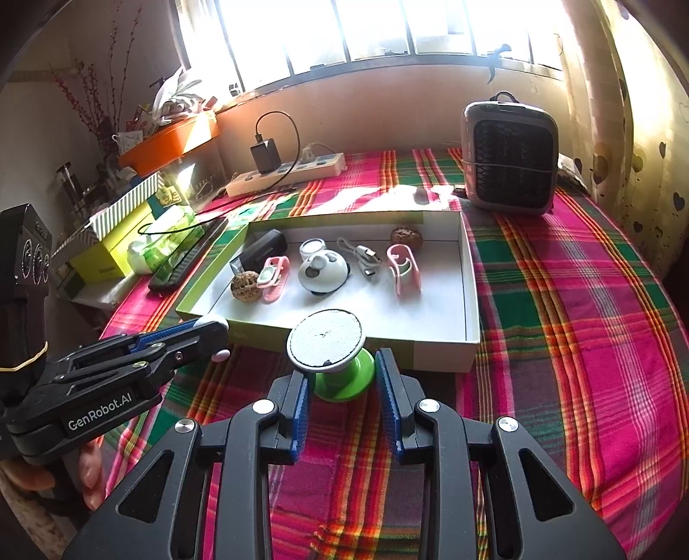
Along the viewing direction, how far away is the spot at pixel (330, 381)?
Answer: 114 millimetres
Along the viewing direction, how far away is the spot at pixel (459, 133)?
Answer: 467 millimetres
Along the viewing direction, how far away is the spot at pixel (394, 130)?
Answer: 504 millimetres
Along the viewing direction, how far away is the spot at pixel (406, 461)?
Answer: 66 millimetres
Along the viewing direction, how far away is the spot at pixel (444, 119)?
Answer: 456 millimetres
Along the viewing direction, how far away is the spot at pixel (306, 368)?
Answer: 98 millimetres
